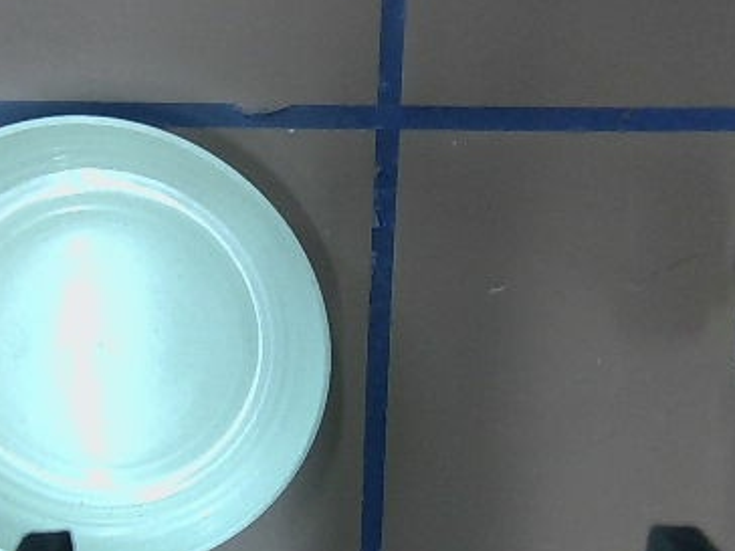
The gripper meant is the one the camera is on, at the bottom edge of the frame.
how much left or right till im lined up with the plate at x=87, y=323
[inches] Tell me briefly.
Something like 4.1 inches to the left.
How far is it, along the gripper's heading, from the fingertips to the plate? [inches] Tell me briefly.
About 9.8 inches, forward only.
